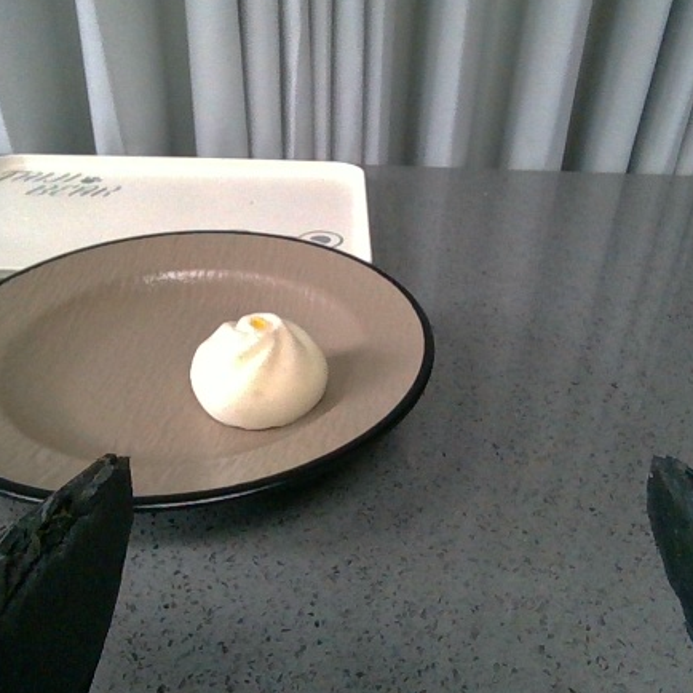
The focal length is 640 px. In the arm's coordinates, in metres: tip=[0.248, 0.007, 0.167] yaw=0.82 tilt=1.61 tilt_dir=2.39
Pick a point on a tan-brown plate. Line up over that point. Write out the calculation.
Tan-brown plate: at (59, 371)
Spot straight below the gripper: below the image
Error right in the image ≈ -0.134 m
Error up in the image ≈ 0.177 m
Image right, in the arm's axes = (cos(yaw), sin(yaw)) = (cos(0.82), sin(0.82)) = (0.682, 0.731)
Image up, in the arm's axes = (-sin(yaw), cos(yaw)) = (-0.731, 0.682)
Move = error right × image right + error up × image up = -0.134 × (0.682, 0.731) + 0.177 × (-0.731, 0.682) = (-0.221, 0.023) m
Target = tip + move = (0.248, 0.007) + (-0.221, 0.023) = (0.027, 0.030) m
Length of the move = √((-0.221)² + 0.023²) = 0.222 m
Lined up already (within 0.02 m)? 0.222 ≥ 0.02, so no
